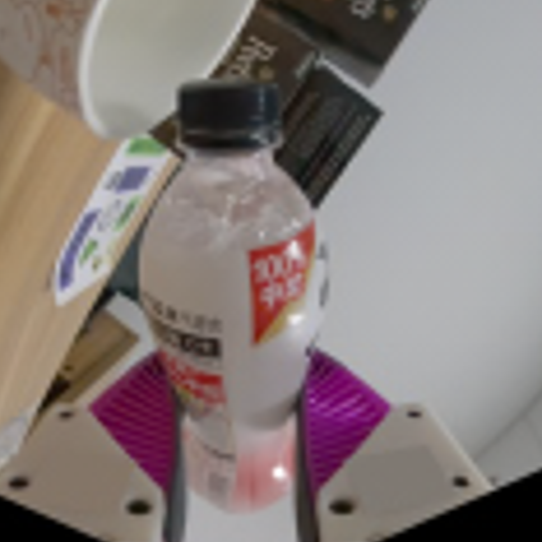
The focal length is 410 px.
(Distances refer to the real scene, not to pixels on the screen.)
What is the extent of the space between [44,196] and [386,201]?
1.45m

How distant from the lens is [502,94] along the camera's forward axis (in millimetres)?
1363

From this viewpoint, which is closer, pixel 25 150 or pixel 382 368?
pixel 25 150

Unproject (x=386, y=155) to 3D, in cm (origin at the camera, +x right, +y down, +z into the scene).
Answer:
(45.9, -43.6, 149.5)

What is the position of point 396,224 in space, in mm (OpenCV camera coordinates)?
(504, -172, 1572)

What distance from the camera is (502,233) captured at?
1537mm

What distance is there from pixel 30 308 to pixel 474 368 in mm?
1898

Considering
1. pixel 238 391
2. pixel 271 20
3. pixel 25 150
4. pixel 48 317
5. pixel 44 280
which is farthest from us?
pixel 48 317

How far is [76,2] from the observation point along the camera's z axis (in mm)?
64

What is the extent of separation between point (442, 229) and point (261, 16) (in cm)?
144.6

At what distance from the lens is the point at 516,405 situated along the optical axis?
180.3 cm

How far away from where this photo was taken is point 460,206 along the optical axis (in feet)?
4.99

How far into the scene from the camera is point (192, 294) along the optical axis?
9.1 cm

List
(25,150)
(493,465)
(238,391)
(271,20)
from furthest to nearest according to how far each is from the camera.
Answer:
(493,465) > (271,20) > (25,150) > (238,391)

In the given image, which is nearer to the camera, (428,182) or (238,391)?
(238,391)

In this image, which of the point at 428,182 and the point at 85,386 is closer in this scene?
the point at 85,386

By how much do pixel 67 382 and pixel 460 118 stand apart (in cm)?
167.9

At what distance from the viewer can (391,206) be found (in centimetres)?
155.3

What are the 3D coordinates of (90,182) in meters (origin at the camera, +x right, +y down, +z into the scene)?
(-0.153, -0.070, 0.313)

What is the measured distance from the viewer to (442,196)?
151.9 centimetres

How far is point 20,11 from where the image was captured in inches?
2.77

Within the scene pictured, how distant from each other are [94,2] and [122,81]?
0.226 ft

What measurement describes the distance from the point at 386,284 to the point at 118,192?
56.11 inches
